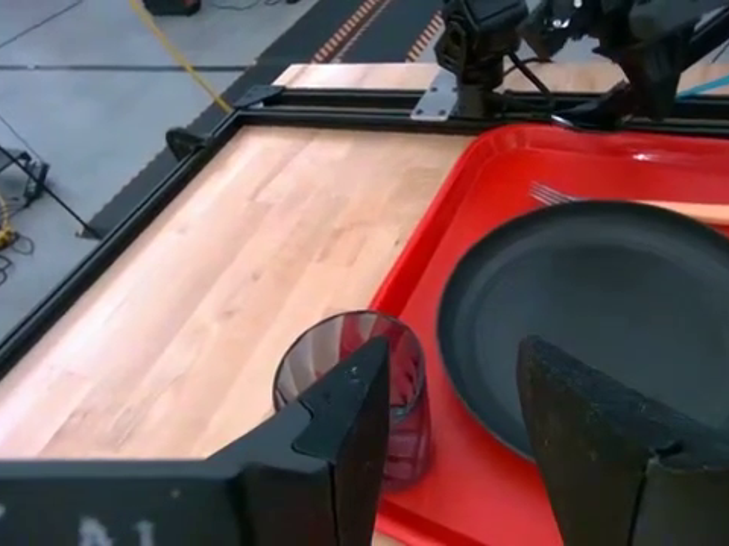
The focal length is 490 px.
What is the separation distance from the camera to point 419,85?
0.690 meters

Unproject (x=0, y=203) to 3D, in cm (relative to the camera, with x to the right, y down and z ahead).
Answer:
(-171.0, -32.6, 247.1)

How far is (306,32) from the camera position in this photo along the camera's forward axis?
126.94 inches

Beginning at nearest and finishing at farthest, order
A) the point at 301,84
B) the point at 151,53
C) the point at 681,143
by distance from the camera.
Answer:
the point at 681,143, the point at 301,84, the point at 151,53

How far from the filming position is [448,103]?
2.034 ft

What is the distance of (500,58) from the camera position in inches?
21.87

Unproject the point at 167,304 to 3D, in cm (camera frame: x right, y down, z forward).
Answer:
(-20.6, 3.3, 53.9)

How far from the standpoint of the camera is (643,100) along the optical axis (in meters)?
0.373

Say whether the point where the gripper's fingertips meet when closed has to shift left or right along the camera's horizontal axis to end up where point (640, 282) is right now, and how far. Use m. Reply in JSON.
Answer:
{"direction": "right", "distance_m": 0.206}

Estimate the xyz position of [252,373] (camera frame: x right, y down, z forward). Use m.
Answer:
(-0.098, 0.090, 0.447)

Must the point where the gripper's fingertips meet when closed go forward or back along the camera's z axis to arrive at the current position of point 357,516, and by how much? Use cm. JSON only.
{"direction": "back", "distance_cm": 3.5}

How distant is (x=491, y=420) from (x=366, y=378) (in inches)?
10.60

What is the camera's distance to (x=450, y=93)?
2.075 ft

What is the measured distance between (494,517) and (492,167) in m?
0.372

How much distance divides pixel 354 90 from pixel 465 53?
0.749ft

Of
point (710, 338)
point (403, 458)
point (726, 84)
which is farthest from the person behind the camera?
point (726, 84)

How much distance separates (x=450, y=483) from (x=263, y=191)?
1.413 ft

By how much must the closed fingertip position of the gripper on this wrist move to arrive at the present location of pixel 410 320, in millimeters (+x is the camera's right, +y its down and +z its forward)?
(22, 23, 330)

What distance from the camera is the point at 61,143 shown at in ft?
9.587

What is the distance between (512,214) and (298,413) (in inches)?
17.97

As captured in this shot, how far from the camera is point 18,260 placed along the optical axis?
220.2 centimetres

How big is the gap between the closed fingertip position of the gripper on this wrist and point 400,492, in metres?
0.267

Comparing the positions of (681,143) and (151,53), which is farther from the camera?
(151,53)

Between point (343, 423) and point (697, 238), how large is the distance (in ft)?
1.352

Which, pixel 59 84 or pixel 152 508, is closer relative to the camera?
pixel 152 508

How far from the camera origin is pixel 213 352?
0.477 meters
